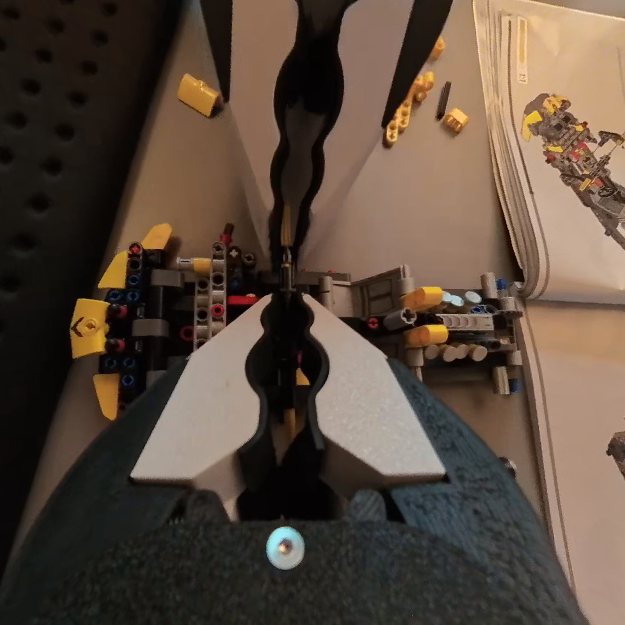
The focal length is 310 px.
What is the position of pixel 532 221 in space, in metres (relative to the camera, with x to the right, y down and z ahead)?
(0.140, -0.056, 0.217)

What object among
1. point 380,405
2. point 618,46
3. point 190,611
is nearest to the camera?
point 190,611

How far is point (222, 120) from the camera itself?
0.21 metres

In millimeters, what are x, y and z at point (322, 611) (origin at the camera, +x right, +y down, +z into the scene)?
(1, 41, 41)

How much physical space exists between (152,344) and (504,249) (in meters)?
0.23

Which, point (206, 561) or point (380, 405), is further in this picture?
point (380, 405)

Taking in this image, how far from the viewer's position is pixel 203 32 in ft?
0.74

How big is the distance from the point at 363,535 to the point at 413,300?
10.6cm

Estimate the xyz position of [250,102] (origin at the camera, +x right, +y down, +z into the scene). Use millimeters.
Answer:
(-26, -82, 129)

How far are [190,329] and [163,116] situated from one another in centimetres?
14.6

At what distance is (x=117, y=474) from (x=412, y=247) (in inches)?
7.99

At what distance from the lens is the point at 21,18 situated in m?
0.17

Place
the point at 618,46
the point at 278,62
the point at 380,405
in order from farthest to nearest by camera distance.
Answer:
1. the point at 618,46
2. the point at 278,62
3. the point at 380,405

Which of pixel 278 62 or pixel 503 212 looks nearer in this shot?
pixel 278 62

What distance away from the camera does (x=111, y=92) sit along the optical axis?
0.582ft

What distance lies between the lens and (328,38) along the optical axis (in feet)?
0.50

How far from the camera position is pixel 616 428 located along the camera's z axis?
0.682 feet

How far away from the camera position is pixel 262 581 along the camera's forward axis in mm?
43

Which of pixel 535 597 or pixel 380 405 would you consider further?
pixel 380 405

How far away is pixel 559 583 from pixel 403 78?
155 millimetres

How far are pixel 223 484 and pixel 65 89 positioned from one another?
22.3 centimetres

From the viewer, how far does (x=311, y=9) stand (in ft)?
0.47

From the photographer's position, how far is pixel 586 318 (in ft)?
0.73
